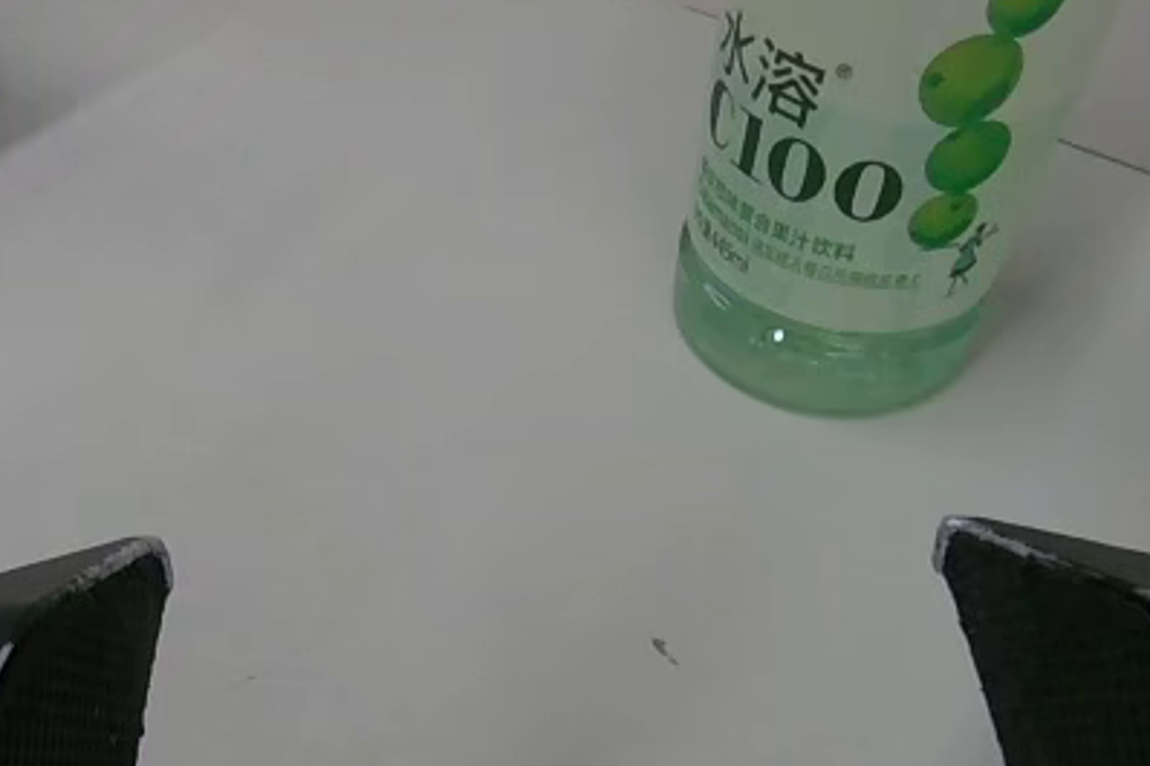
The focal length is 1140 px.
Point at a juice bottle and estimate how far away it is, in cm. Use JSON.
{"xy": [897, 145], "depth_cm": 18.1}
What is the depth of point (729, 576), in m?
0.199
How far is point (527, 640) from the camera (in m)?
0.190
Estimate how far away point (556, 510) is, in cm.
20.9
